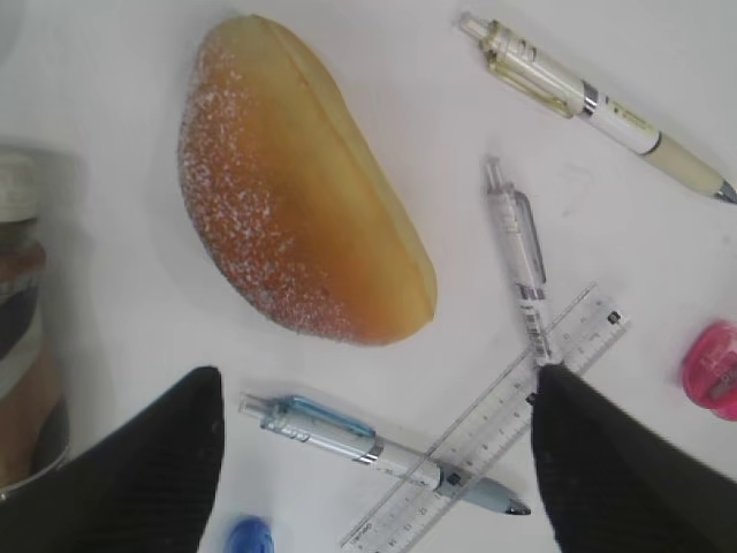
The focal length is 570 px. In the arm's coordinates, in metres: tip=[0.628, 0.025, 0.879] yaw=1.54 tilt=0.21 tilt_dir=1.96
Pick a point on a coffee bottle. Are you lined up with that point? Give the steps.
Coffee bottle: at (22, 335)
Spot straight below the gripper: (344, 314)
Error right in the picture ~ -0.097 m
Error up in the picture ~ -0.008 m
Picture right, in the arm's axes = (cos(yaw), sin(yaw)) = (cos(1.54), sin(1.54)) = (0.031, 1.000)
Picture up, in the arm's axes = (-sin(yaw), cos(yaw)) = (-1.000, 0.031)
Move = error right * picture right + error up * picture up = -0.097 * (0.031, 1.000) + (-0.008) * (-1.000, 0.031) = (0.005, -0.097) m
Goal = tip + move = (0.628, 0.025) + (0.005, -0.097) = (0.633, -0.072) m
Distance to move = sqrt(0.005**2 + (-0.097)**2) = 0.097 m
Lined up (within 0.02 m)? 0.097 >= 0.02, so no
